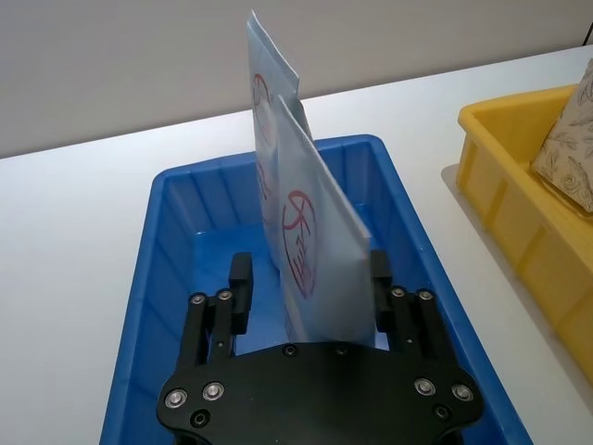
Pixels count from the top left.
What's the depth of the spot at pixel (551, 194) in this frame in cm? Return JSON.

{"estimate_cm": 31.3}

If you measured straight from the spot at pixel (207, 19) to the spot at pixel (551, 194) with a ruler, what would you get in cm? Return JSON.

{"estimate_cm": 36.8}

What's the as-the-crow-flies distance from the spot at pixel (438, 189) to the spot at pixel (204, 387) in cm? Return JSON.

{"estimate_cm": 29.3}

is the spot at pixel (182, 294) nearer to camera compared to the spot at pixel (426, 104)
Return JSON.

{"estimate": true}

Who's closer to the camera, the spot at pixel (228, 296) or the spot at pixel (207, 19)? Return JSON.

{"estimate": "spot at pixel (228, 296)"}

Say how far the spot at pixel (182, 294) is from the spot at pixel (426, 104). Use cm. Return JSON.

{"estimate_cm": 35.7}

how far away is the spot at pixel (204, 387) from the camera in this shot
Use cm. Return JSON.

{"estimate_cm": 11.1}

